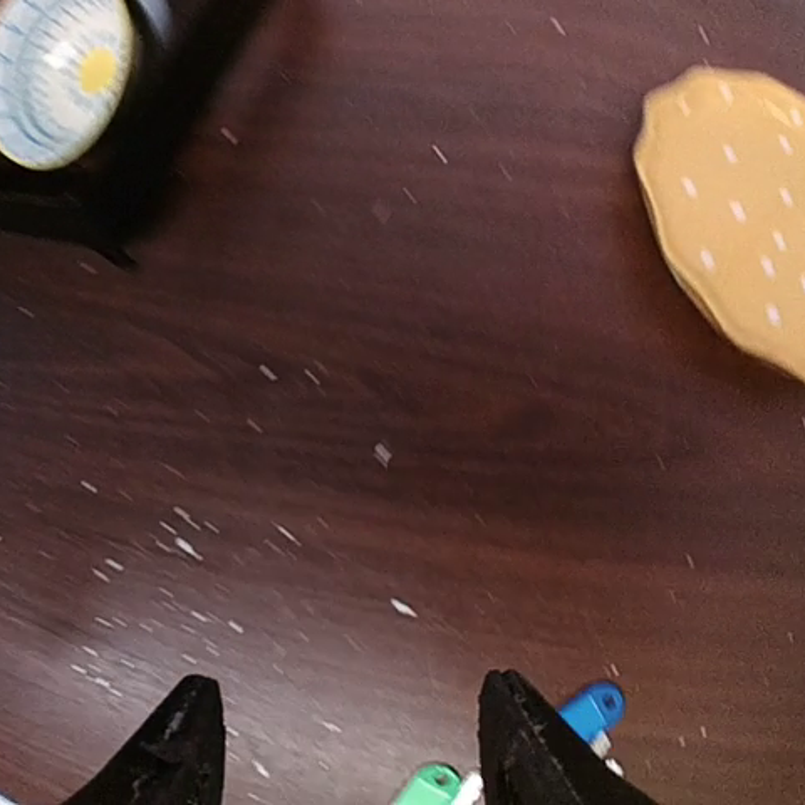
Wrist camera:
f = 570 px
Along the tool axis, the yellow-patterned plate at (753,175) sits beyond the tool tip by 22.4 centimeters.
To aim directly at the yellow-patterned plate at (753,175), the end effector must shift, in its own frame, up.
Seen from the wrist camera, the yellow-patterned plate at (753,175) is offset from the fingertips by 24.0 centimeters right.
